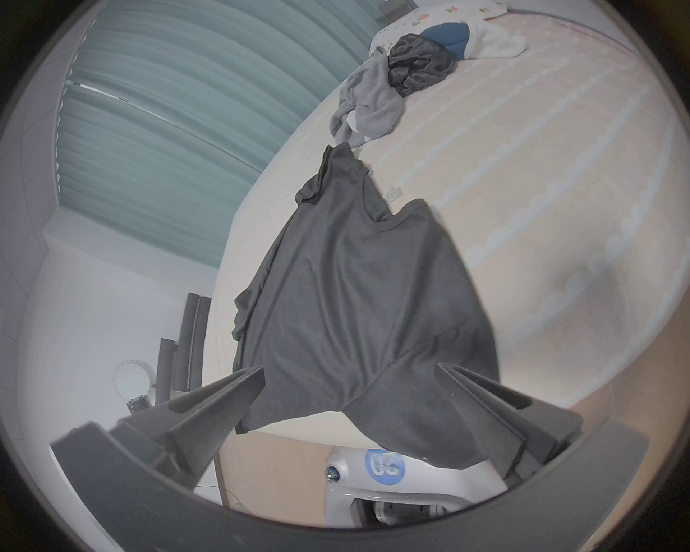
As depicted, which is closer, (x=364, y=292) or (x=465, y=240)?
(x=465, y=240)

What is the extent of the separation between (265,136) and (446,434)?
5.947 feet

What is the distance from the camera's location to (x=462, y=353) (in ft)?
0.430

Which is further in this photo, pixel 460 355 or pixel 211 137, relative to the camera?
pixel 211 137

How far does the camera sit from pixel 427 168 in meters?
0.217

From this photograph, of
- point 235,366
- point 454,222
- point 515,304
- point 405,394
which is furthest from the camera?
point 235,366

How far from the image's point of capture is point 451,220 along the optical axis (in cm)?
17.9

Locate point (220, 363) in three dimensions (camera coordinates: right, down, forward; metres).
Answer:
(-0.455, 0.317, 0.566)

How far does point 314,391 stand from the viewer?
0.742ft

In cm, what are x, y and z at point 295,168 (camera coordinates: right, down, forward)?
(-17.9, -39.5, 61.0)

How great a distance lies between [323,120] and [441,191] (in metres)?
0.731

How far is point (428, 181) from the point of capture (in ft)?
0.693

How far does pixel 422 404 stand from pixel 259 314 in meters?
0.387

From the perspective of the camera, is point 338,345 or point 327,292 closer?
point 338,345

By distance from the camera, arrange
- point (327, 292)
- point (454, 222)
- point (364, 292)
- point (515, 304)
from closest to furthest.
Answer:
point (515, 304), point (454, 222), point (364, 292), point (327, 292)

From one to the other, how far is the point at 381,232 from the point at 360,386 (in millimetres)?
180

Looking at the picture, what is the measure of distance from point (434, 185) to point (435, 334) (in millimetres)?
175

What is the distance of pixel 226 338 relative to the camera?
576 millimetres

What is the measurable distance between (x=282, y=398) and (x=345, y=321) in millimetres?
183

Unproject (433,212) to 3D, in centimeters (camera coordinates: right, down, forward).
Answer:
(10.3, -7.4, 19.6)

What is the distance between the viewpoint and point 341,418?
7.73 inches

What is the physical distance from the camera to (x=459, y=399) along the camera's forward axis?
6.3 centimetres

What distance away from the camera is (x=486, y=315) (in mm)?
133
